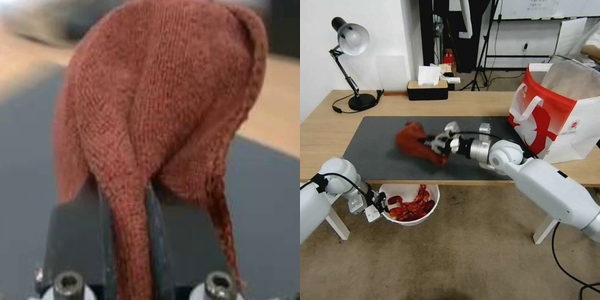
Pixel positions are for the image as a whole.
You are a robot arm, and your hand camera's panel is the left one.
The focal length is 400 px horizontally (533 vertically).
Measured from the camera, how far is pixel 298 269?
27.8cm

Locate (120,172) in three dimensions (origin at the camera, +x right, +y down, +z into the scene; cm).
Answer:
(-0.9, 0.5, 12.2)

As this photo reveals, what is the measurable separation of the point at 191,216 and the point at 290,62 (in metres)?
0.429

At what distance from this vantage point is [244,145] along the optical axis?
0.389 meters

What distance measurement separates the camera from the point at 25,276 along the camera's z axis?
27.9cm

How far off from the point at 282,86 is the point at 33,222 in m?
0.296

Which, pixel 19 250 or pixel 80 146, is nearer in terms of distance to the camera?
pixel 80 146

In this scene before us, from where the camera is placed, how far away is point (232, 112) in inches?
5.34

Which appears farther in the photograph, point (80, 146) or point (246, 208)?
point (246, 208)

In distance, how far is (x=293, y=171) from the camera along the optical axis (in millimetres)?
355

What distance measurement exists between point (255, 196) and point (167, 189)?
224 mm

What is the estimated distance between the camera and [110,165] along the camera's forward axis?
0.123 meters

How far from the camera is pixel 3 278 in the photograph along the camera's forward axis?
0.278 meters

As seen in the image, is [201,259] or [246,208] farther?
[246,208]

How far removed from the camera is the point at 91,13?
63.8 centimetres

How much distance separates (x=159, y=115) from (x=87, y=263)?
4.9 centimetres

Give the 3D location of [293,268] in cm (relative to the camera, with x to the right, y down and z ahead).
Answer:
(9.4, 6.0, 27.9)
